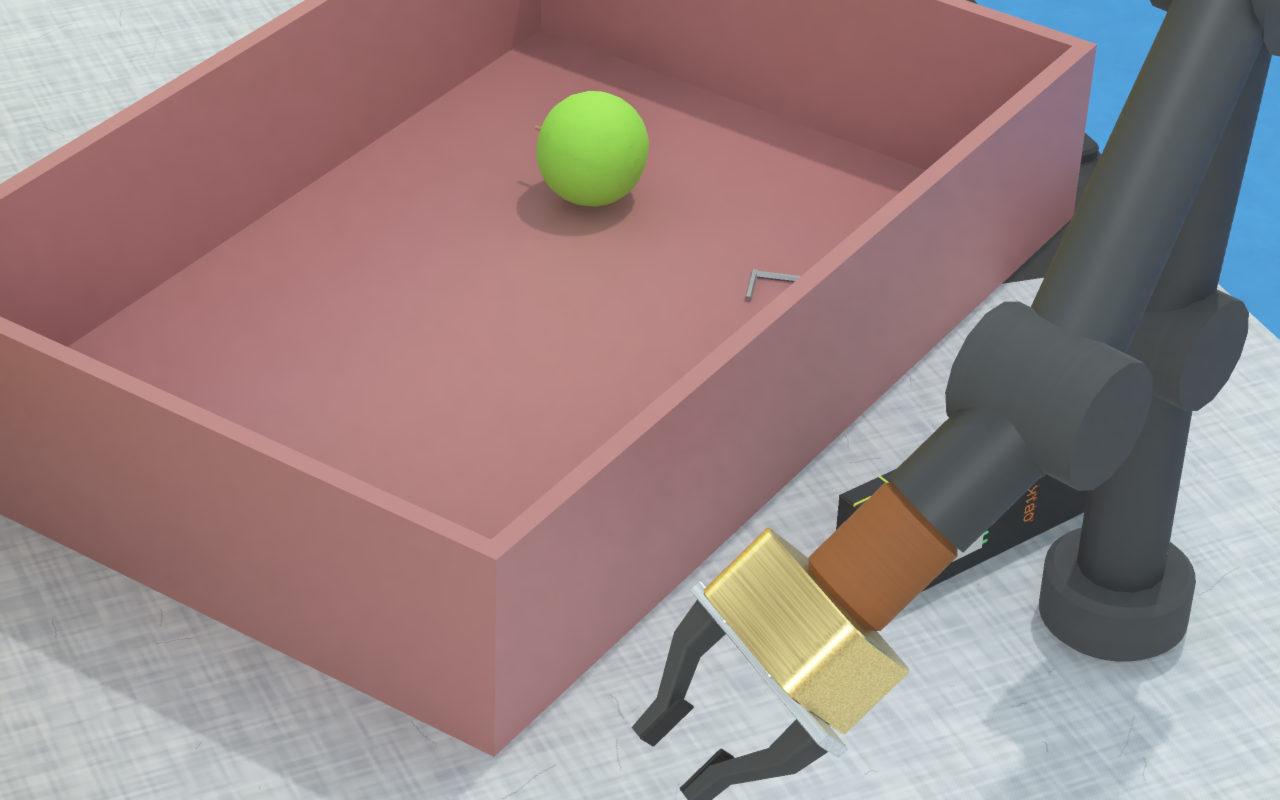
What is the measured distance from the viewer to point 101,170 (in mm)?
1704

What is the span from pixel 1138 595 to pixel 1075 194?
40.6cm

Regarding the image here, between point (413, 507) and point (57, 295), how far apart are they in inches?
14.36

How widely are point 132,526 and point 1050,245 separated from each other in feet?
1.997

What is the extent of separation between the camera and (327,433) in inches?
66.07

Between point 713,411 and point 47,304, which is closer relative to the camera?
point 713,411

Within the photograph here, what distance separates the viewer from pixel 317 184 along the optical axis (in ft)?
6.181

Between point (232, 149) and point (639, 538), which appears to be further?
point (232, 149)

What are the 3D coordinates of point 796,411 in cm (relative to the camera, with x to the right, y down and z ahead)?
(8.3, 0.6, 163.8)

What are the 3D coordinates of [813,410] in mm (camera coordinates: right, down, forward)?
(93, 6, 1656)

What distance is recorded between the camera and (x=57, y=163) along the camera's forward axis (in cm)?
167.1

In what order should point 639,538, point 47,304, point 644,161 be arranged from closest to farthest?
point 639,538 → point 47,304 → point 644,161

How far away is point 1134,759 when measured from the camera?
1.493 metres

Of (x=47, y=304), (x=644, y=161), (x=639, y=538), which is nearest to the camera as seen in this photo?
(x=639, y=538)

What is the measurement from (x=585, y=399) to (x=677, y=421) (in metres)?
0.201

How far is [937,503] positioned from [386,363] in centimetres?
55.0

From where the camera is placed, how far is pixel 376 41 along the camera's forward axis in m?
1.890

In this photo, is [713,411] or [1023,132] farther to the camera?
[1023,132]

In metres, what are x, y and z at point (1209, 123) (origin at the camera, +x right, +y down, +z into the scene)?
(0.242, -0.118, 1.322)

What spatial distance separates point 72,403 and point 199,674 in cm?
14.8

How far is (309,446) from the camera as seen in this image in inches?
65.68

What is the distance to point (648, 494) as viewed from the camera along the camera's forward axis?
59.83 inches

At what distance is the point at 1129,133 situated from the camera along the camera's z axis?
1.315m
